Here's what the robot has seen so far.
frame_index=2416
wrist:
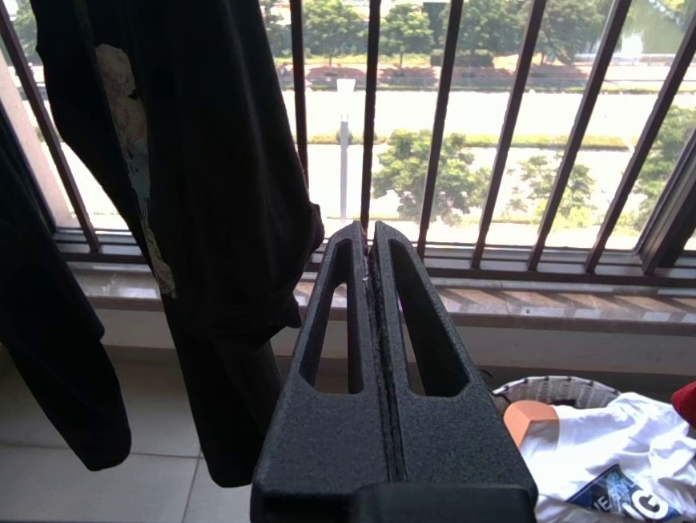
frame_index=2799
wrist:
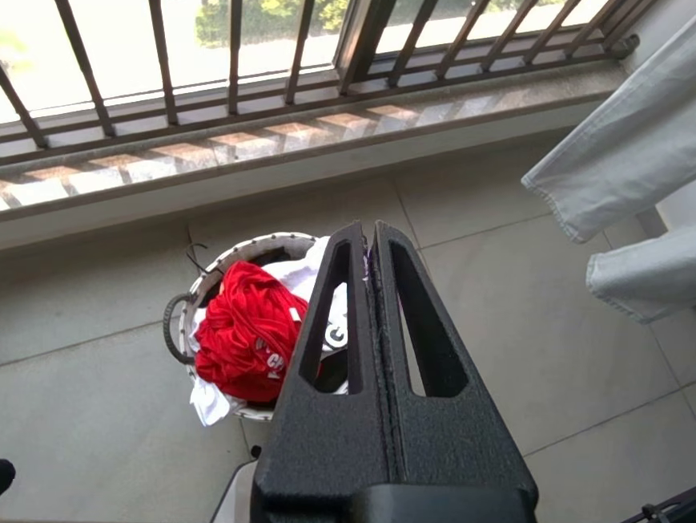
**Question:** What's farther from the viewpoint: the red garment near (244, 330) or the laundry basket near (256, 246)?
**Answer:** laundry basket

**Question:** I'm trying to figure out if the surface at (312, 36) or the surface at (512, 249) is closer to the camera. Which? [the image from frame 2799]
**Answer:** surface at (312, 36)

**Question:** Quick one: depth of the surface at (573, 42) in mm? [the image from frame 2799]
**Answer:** 1395

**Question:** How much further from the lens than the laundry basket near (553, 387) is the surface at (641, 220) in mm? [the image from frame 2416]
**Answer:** 235

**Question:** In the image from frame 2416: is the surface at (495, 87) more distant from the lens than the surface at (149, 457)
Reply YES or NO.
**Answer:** NO

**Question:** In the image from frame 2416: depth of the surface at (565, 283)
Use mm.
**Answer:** 1239

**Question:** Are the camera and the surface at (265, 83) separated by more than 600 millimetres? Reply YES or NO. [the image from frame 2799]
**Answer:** YES

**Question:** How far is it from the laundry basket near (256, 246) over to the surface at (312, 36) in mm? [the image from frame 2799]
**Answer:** 442

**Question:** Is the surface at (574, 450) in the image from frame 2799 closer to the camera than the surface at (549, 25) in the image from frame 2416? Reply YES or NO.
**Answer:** NO

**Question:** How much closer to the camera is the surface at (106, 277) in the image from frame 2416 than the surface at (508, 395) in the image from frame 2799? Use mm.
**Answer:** 193

